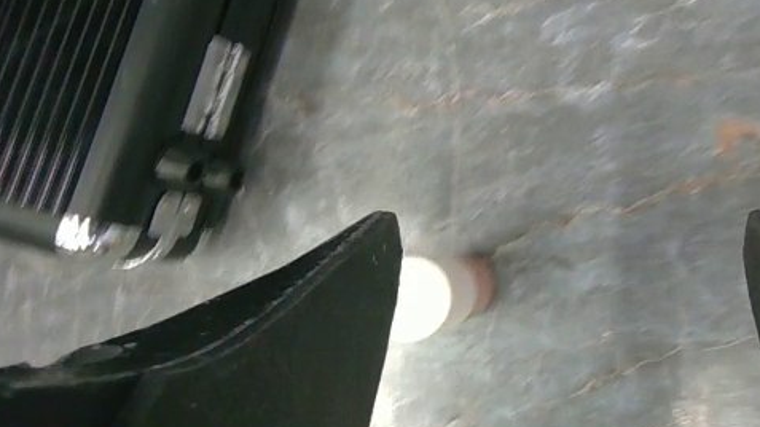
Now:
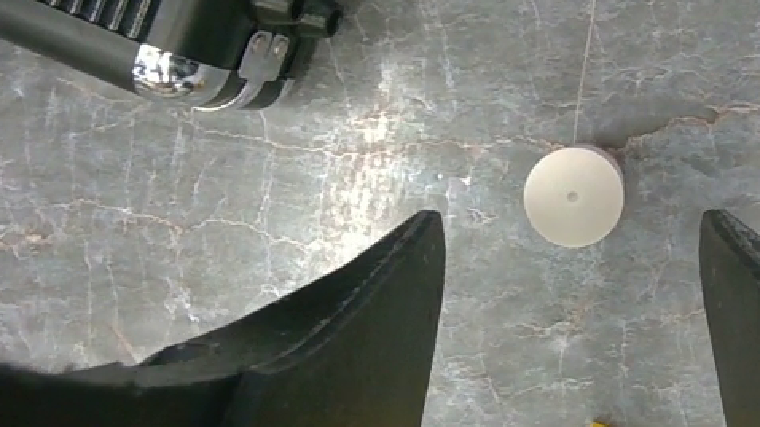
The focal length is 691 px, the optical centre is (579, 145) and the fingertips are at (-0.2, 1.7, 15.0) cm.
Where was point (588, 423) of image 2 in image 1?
out of view
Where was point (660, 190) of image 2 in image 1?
[530, 288]
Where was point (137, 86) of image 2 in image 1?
[60, 251]
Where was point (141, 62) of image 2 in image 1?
[63, 230]
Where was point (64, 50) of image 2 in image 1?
[11, 231]
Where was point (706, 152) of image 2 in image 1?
[564, 250]
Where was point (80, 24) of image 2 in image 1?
[15, 209]
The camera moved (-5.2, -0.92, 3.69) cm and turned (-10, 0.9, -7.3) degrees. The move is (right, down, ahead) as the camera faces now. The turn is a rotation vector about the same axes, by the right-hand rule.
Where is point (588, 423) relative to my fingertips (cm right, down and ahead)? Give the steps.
In image 1: out of view, so can't triangulate
Depth by eye ≈ 22.5 cm
Right of the camera = (x - centre x) × depth / focal length = (588 - 579) × 22.5 / 691 = 0.3 cm
Down from the camera = (y - centre y) × depth / focal length = (423 - 145) × 22.5 / 691 = 9.1 cm
Offset = (right, down, depth) - fingertips = (0.3, 9.1, 22.5) - (-0.2, 1.7, 15.0) = (0.5, 7.4, 7.5) cm
Would the fingertips close on that exact spot? no
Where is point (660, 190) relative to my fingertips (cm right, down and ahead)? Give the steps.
In image 1: (530, 288)
Lens distortion: small
With the camera's turn undone = (530, 288) rotated by (10, -0.9, 7.3) degrees = (510, 158)
Shift in x = 510 - 660 = -150 px
Pixels from centre = 510 - 579 = -69 px
Depth = (focal length × move right - pixels from centre × move ahead) / shift = (691 × (-5.2) - (-69) × 3.69) / (-150) = (-3593.2 - (-254.61)) / (-150) = -3338.59 / (-150) = 22.3 cm
Right of the camera = (x - centre x) × depth / focal length = (660 - 579) × 22.3 / 691 = 2.6 cm
Down from the camera = (y - centre y) × depth / focal length = (190 - 145) × 22.3 / 691 = 1.5 cm
Offset = (right, down, depth) - fingertips = (2.6, 1.5, 22.3) - (-0.2, 1.7, 15.0) = (2.8, -0.2, 7.3) cm
Would the fingertips close on that exact spot? no
